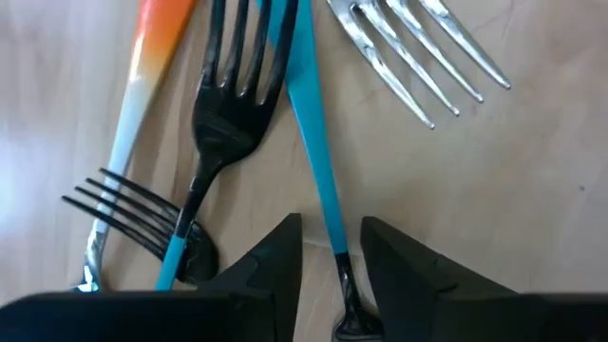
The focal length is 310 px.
Q1. If the arm must stay on the far side of the orange-and-white handle at (142, 77) from the slim teal handle at (309, 123), which side of the orange-and-white handle at (142, 77) should it be on, right or left?
A1. left

Q2. From the camera's perspective, if the gripper moves sideways to knock the orange-and-white handle at (142, 77) aside, is the gripper side closest to the orange-and-white handle at (142, 77) its right or left?
A2. left

